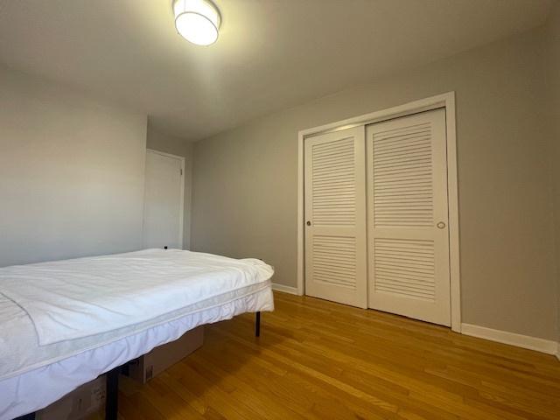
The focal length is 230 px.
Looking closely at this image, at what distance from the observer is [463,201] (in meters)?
1.91

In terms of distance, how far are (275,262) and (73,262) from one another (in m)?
2.04

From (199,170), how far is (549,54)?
4156mm

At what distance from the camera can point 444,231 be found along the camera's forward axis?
6.61 feet

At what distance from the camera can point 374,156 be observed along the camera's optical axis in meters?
2.40

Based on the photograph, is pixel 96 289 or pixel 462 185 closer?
pixel 96 289

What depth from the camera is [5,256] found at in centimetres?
213

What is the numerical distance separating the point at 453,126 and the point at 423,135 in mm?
228

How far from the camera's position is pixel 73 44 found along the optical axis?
188cm

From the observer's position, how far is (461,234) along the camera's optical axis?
1.91 m

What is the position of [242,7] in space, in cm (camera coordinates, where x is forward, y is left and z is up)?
(155, 25, 138)

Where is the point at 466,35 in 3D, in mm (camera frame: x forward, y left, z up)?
(1770, -1454, 1358)

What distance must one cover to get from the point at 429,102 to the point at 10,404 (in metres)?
3.00

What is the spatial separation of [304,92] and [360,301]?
2.40m

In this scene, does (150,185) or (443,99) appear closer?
(443,99)

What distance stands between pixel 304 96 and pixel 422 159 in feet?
4.82

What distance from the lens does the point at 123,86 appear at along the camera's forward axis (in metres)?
2.47

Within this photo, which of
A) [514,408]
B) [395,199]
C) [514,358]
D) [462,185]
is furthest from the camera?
[395,199]

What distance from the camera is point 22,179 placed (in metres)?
2.20

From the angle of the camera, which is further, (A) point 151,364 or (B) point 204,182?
(B) point 204,182

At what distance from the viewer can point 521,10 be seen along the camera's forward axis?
155cm

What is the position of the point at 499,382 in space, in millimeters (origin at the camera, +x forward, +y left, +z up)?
(1300, -1253, -988)

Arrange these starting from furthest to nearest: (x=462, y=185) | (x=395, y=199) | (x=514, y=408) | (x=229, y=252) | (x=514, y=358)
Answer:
(x=229, y=252) > (x=395, y=199) > (x=462, y=185) > (x=514, y=358) > (x=514, y=408)
